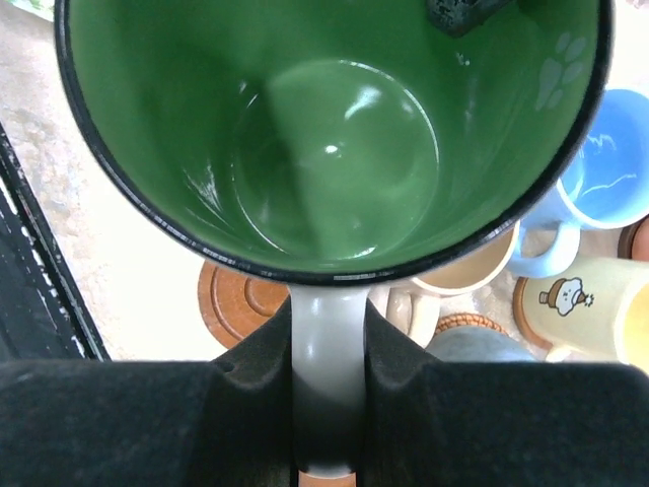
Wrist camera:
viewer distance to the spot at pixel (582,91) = 7.2 centimetres
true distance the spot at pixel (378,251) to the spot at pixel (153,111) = 9.4 centimetres
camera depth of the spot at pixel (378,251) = 16.0 centimetres
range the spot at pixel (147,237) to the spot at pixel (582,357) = 35.9 centimetres
